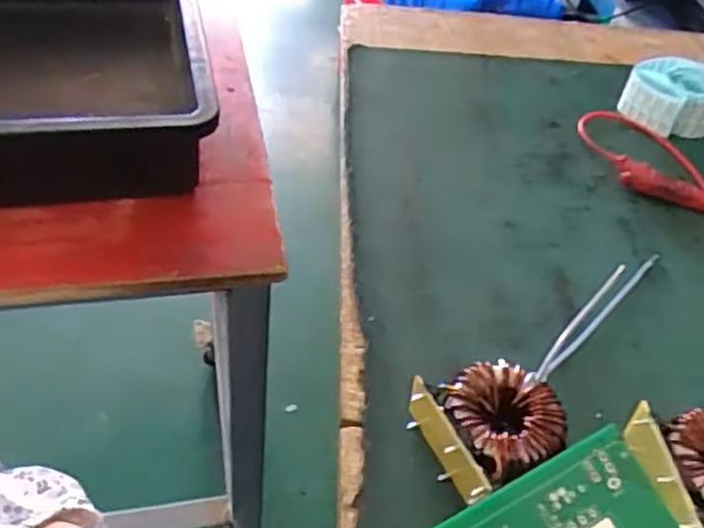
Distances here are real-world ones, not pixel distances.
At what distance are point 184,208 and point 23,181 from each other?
11.4 cm

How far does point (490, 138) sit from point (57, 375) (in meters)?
0.88

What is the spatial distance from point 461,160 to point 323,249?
1054mm

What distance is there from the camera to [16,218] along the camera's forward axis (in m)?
0.50

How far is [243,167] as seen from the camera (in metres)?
0.58

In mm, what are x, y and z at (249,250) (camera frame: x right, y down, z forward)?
(-77, -10, 514)

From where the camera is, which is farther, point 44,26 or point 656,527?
point 44,26

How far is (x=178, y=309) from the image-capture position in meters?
1.22

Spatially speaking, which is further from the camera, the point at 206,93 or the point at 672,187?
the point at 672,187

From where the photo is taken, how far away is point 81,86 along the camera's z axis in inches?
25.59

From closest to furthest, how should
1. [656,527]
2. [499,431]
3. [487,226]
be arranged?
1. [656,527]
2. [499,431]
3. [487,226]

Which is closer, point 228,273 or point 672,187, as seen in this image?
point 228,273

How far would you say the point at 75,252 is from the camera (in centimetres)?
48.9

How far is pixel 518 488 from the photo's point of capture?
11.08 inches

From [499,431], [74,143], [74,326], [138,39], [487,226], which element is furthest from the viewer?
[74,326]

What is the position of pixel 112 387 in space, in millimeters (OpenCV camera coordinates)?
(-419, 215, 1206)

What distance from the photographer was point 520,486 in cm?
28.2

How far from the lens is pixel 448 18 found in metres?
0.83

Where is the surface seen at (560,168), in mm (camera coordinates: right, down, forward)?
(192, -89, 634)

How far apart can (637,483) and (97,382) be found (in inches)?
42.43

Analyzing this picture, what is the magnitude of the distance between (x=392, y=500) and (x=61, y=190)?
0.33m

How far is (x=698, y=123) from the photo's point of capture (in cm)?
67.3

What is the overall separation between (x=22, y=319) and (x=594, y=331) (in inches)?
39.98
